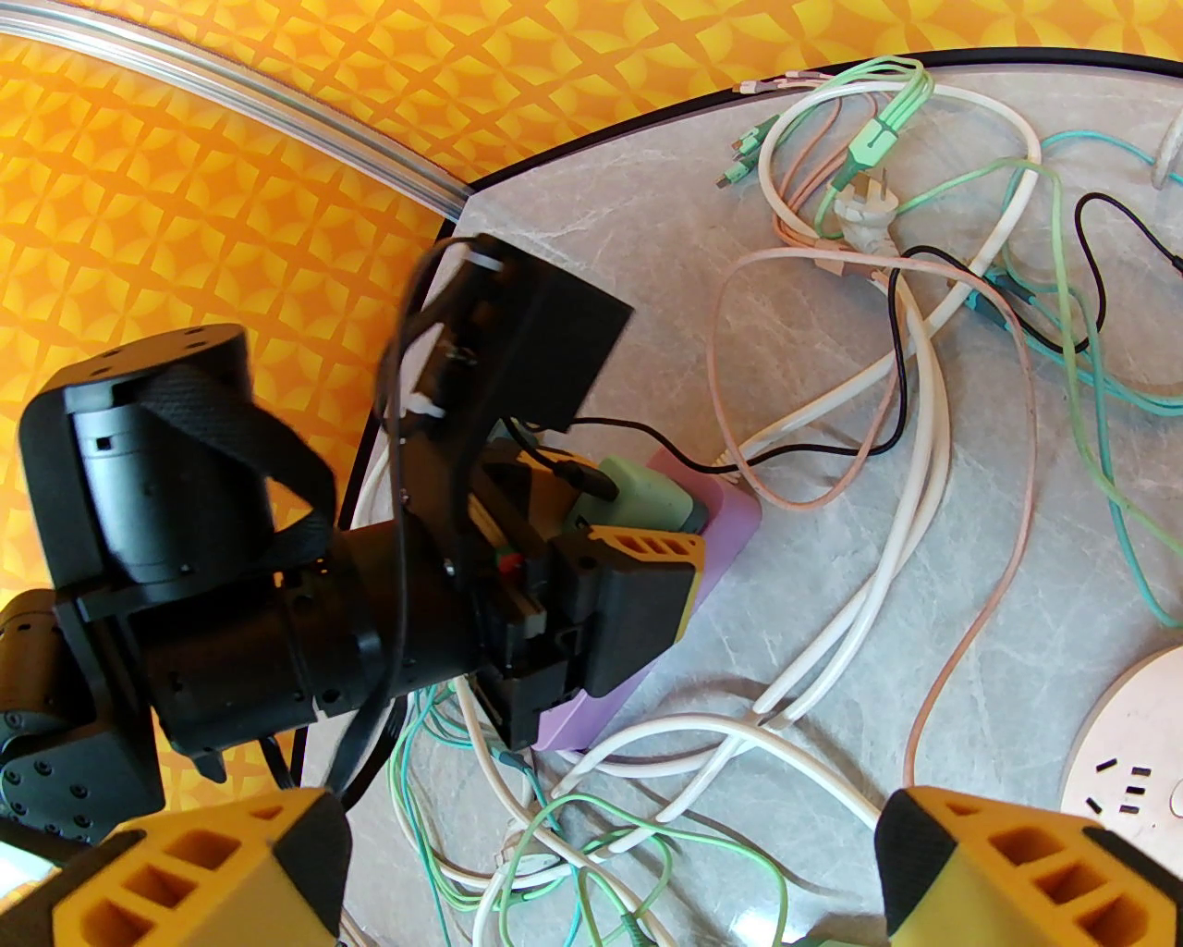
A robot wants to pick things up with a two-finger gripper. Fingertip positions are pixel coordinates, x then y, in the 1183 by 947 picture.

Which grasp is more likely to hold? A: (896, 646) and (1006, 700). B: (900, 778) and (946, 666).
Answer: A

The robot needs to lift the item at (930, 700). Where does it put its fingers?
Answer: [[922, 657], [978, 692]]

